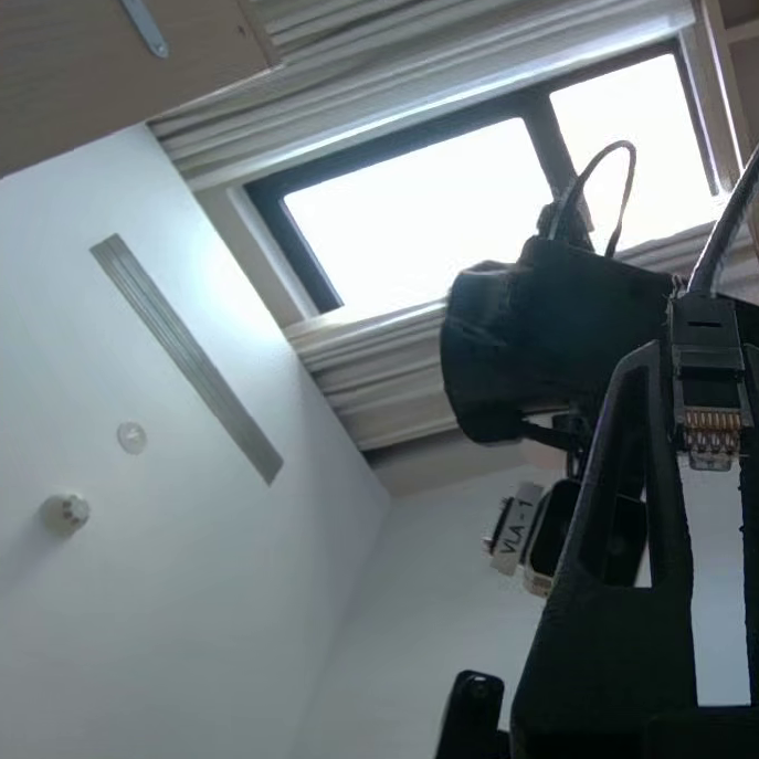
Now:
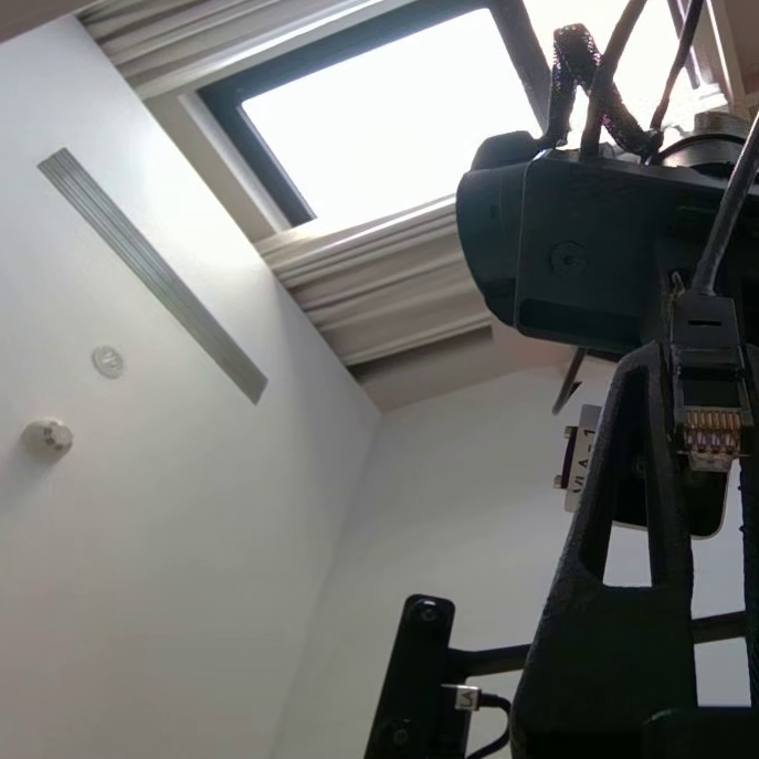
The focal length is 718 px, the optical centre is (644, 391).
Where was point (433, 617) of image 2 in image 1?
[485, 693]
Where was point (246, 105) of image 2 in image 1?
[288, 199]
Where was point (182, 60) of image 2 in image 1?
[235, 157]
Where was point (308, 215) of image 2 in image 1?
[336, 303]
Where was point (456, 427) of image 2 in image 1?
[467, 515]
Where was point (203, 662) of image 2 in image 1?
[192, 754]
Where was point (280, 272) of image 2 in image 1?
[304, 356]
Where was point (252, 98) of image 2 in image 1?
[294, 193]
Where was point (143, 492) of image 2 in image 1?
[151, 570]
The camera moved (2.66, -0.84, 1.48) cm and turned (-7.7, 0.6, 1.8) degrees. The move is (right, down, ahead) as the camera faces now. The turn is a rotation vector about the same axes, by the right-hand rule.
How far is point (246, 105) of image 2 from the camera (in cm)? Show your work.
In image 1: (288, 199)
Lens distortion: small
With the camera's turn undone = (288, 199) rotated by (7.7, -0.6, -1.8) degrees = (254, 102)
Disparity in x = 254 - 246 = 8 px, too small to triangulate
Estimated depth ≈ 247.2 cm
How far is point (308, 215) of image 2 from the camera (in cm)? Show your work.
In image 1: (336, 303)
Lens distortion: small
With the camera's turn undone = (336, 303) rotated by (7.7, -0.6, -1.8) degrees = (315, 212)
Disparity in x = 315 - 308 = 7 px, too small to triangulate
Estimated depth ≈ 271.5 cm
